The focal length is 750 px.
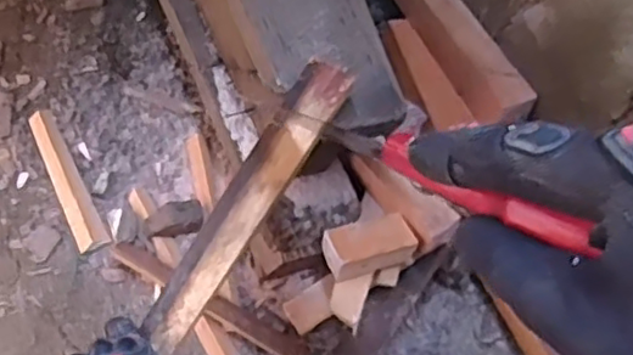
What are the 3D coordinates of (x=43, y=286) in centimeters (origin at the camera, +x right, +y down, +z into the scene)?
(-29.9, 11.9, 80.2)

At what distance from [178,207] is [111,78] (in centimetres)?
19.8

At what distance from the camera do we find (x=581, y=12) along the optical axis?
66.9 cm

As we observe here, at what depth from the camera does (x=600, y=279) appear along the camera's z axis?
0.763ft

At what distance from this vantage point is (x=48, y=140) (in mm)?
850

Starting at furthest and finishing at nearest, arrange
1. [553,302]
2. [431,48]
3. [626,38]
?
[431,48], [626,38], [553,302]

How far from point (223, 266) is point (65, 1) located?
0.49 m

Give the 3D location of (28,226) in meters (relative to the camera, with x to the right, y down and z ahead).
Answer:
(-0.324, 0.055, 0.824)

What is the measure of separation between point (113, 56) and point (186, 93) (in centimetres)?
10.5

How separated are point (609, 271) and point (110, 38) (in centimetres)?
79.1

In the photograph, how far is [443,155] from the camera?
0.951ft

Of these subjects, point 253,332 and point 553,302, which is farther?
point 253,332

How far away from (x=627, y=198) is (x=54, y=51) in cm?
80.3

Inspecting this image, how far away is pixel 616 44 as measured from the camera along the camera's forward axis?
0.64 meters

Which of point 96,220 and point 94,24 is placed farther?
point 94,24

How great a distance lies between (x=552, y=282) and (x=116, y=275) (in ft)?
2.09

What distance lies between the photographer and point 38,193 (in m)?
0.84

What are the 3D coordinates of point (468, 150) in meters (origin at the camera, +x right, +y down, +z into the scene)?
(0.055, -0.010, 0.279)

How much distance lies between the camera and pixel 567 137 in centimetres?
25.1

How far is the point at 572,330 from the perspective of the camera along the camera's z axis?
241 mm

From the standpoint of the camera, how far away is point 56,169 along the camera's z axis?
83.9cm

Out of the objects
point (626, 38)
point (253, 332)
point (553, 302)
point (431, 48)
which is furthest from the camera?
point (431, 48)

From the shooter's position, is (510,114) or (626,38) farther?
(510,114)
